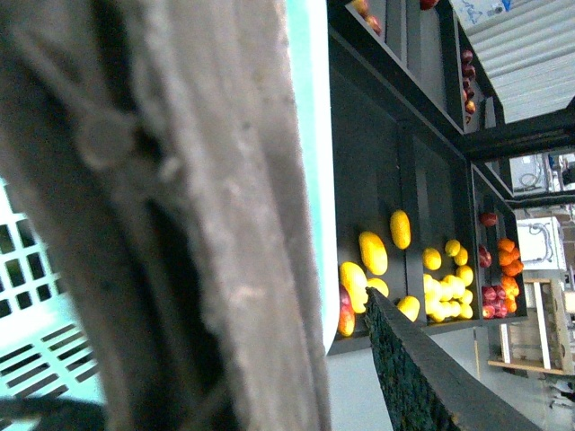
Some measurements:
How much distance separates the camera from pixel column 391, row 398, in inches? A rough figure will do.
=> around 3 inches
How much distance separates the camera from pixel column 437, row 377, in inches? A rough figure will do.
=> around 3 inches
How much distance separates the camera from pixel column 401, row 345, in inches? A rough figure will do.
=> around 3 inches
